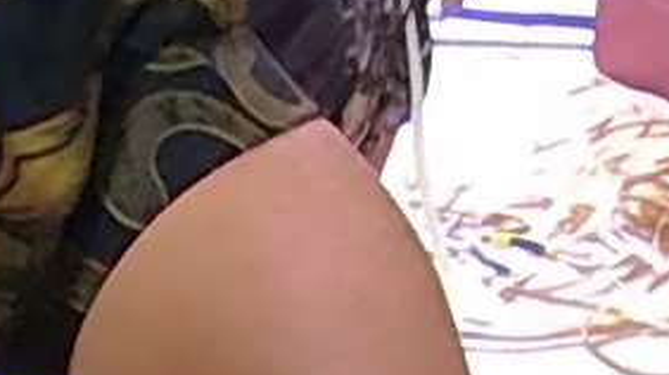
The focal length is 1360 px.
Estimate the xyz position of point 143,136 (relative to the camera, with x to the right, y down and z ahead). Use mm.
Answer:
(-35, -9, 256)

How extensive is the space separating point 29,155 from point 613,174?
5.969 feet

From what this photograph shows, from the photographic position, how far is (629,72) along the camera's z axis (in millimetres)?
2315

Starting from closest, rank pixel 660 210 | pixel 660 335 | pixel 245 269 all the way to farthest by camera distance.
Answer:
pixel 245 269
pixel 660 335
pixel 660 210

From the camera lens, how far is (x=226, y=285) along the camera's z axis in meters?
0.241

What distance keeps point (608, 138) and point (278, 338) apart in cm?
208.1

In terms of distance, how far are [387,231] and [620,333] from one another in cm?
142.8

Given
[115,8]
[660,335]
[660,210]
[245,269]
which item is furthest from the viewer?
[660,210]

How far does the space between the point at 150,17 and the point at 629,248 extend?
1.610 metres

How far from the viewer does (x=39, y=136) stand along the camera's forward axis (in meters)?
0.246

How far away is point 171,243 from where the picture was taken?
0.246 metres

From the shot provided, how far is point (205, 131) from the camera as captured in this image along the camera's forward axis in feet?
0.845

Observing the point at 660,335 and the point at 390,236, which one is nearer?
the point at 390,236

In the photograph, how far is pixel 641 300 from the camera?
1.631m

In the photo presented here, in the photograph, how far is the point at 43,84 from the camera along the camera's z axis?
25.2cm

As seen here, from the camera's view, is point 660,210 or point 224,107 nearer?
point 224,107

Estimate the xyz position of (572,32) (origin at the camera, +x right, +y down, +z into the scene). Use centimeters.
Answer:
(42.7, -27.9, 242.5)

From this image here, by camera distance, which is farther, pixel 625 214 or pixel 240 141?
pixel 625 214

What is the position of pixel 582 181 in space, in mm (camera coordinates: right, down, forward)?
(372, -10, 2026)

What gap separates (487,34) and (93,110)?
2.275 meters

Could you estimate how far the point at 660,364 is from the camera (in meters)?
1.563

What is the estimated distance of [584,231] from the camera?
6.296 feet

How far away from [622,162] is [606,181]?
0.114 metres
